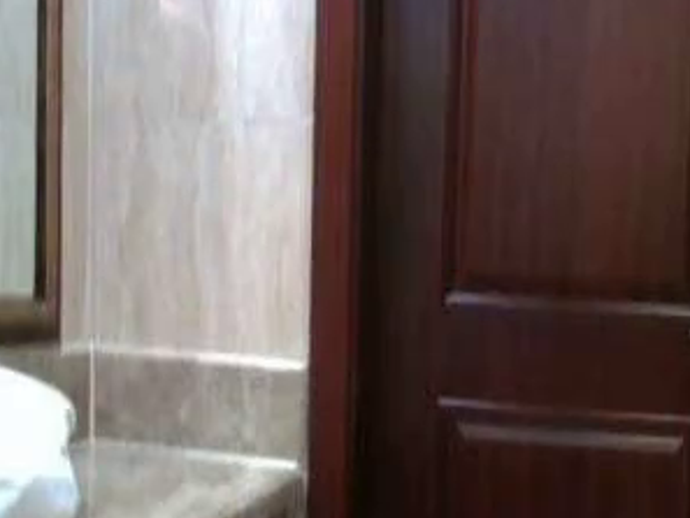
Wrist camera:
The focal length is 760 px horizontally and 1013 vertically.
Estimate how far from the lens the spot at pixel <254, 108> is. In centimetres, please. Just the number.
127.5

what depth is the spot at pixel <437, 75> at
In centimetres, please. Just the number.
129.3

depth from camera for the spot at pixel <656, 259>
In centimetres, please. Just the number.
118.0

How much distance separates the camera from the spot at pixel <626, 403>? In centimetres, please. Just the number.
118.3

